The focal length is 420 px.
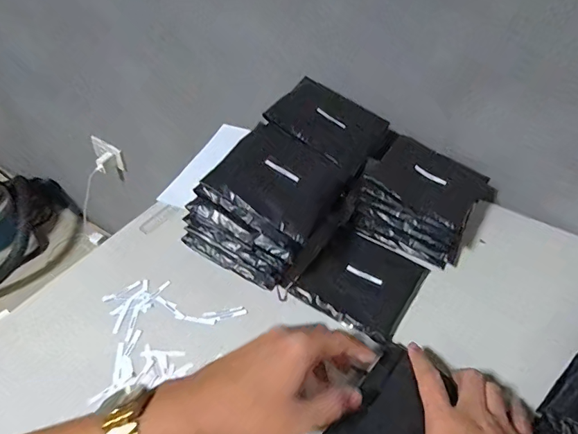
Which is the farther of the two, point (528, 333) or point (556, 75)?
point (556, 75)

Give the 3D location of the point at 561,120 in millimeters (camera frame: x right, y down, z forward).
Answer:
(375, -132, 579)

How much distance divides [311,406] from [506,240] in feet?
1.326

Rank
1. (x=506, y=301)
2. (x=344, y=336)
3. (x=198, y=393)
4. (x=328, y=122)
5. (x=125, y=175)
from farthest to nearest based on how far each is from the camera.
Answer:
(x=125, y=175) > (x=328, y=122) > (x=506, y=301) > (x=344, y=336) > (x=198, y=393)

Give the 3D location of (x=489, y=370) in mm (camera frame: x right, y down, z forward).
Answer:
(213, 163, 446)

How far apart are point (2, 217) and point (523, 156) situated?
1396mm

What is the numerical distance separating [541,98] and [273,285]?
452 mm

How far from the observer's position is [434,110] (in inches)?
24.90

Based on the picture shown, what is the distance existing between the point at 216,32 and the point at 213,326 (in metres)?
0.991

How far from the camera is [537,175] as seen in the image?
1.961 feet

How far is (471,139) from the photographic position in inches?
24.37

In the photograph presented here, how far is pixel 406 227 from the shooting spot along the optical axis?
1.760ft

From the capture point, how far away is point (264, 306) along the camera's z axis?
47.8 centimetres

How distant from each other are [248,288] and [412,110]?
385 millimetres

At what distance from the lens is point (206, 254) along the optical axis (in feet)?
1.675

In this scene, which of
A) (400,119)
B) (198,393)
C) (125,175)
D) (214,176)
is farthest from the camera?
(125,175)

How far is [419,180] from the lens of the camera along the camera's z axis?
545 mm

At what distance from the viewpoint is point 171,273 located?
0.503 meters

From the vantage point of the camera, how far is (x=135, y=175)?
1.268m

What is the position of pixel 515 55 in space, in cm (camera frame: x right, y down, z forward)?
(31.4, -22.3, 58.1)

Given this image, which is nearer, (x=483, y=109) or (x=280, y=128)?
(x=280, y=128)

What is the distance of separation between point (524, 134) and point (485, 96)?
7.8 cm

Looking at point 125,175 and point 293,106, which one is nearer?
point 293,106
